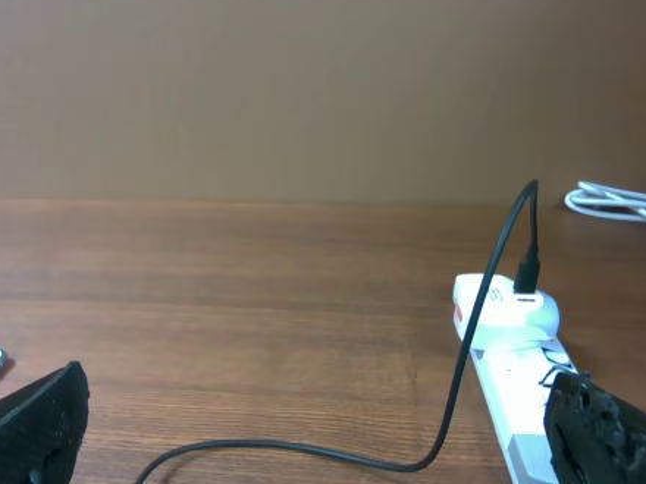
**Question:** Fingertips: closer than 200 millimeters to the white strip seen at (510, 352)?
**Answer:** no

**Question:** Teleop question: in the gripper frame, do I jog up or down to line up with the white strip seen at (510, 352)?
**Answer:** down

